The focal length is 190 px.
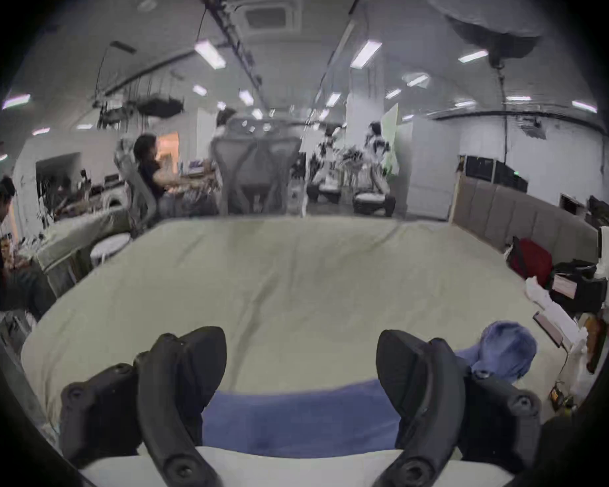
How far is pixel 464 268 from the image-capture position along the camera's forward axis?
0.550 metres

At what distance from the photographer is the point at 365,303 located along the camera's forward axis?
1.361 feet

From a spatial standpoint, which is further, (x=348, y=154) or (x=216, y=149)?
(x=348, y=154)

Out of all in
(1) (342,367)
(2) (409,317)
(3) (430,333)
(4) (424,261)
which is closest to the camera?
(1) (342,367)

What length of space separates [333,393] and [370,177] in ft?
11.323

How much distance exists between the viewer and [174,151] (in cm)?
498.5

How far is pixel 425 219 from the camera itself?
2947 mm

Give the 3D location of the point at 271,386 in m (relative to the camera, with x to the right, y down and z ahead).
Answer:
(-0.049, 0.218, 0.231)

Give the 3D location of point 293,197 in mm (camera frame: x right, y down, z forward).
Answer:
(-254, -1045, 4148)

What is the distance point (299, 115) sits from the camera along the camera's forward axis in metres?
6.175

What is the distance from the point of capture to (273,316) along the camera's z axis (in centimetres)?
37.4

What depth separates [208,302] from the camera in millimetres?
395

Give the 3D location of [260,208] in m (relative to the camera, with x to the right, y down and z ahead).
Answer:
(-0.269, -0.218, 1.128)

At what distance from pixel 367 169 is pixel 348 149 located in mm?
474

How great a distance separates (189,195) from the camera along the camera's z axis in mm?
1320

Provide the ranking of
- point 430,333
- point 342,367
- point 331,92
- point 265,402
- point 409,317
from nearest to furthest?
point 265,402, point 342,367, point 430,333, point 409,317, point 331,92

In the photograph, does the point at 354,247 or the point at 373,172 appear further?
the point at 373,172

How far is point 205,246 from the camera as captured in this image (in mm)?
669

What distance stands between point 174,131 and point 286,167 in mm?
6621

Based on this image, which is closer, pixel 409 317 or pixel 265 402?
pixel 265 402

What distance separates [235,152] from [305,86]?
7233mm

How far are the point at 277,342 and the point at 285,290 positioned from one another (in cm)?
15.7

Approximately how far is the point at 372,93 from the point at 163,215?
6.252 meters
